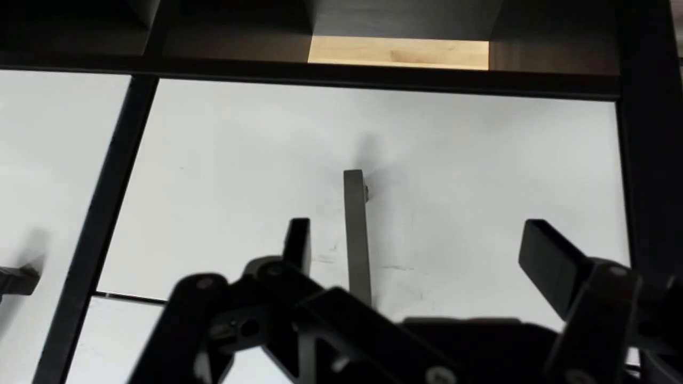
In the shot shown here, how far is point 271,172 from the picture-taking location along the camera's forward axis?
0.891 ft

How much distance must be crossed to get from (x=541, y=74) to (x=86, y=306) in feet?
1.130

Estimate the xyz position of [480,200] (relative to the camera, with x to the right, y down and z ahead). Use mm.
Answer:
(88, 4, 252)

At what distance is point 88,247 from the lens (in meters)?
0.267

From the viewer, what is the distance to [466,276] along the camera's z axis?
0.780ft

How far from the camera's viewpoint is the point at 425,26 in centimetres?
70.6

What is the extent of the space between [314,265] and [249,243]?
4.6 centimetres

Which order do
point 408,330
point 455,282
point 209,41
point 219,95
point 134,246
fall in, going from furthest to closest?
point 209,41 → point 219,95 → point 134,246 → point 455,282 → point 408,330

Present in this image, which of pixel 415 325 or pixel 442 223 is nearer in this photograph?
pixel 415 325

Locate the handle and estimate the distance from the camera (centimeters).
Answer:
(357, 234), 22.3 centimeters

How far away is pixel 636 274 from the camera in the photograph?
0.115 metres

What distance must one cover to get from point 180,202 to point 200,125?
0.198 feet

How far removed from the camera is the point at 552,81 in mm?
271

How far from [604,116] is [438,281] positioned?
15.8 cm

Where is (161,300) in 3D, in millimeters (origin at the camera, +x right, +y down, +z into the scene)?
(-117, 69, 253)

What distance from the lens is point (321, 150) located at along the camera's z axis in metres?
0.273

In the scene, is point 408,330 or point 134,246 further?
point 134,246

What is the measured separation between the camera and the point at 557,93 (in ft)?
0.877
